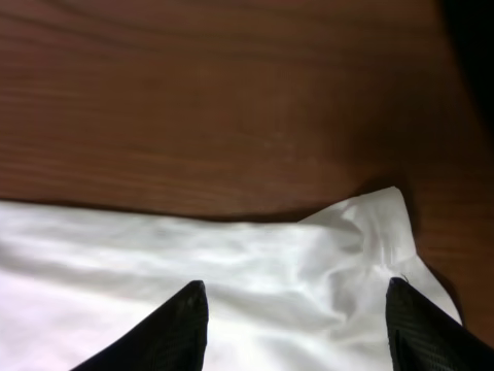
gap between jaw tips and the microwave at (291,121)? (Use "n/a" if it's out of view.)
n/a
